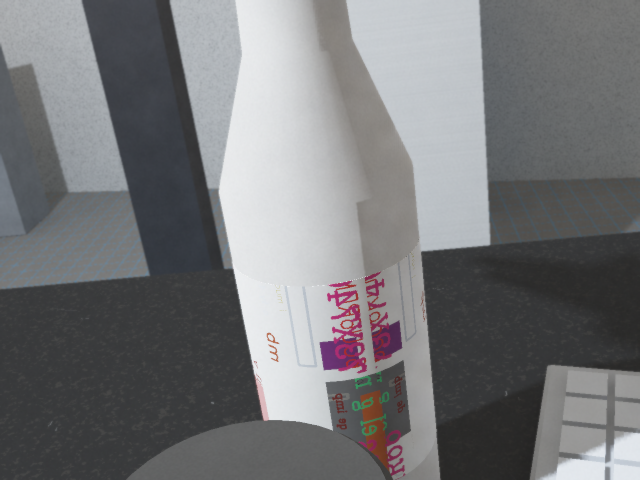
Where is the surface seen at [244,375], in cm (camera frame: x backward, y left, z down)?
(-38.4, 3.9, 7.0)

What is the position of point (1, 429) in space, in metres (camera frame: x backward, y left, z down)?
(-0.369, 0.158, 0.094)

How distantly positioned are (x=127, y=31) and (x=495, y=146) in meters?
1.534

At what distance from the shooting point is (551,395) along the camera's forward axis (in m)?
0.313

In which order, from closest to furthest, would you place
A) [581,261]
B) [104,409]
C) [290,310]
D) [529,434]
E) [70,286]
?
1. [290,310]
2. [529,434]
3. [104,409]
4. [581,261]
5. [70,286]

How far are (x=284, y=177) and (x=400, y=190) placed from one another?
34 millimetres

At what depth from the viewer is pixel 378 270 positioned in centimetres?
21.4

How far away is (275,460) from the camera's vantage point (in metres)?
0.170

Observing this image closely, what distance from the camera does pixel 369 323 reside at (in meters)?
0.218

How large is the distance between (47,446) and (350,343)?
0.202 metres

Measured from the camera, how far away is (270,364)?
231 mm

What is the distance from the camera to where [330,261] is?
20.8cm

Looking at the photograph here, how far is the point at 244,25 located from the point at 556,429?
197mm

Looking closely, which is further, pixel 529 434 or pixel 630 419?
pixel 529 434

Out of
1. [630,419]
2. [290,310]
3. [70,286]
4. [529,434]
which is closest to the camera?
[290,310]

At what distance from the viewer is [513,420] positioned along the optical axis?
0.324 m

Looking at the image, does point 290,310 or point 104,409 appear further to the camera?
point 104,409

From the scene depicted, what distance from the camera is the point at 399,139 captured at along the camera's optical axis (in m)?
0.220

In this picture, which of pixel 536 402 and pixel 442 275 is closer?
pixel 536 402

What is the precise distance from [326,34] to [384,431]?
0.122 metres

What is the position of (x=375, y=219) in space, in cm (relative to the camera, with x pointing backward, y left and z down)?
(-20.8, -1.6, -0.6)

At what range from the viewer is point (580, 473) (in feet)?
0.871

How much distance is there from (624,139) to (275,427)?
97.38 inches
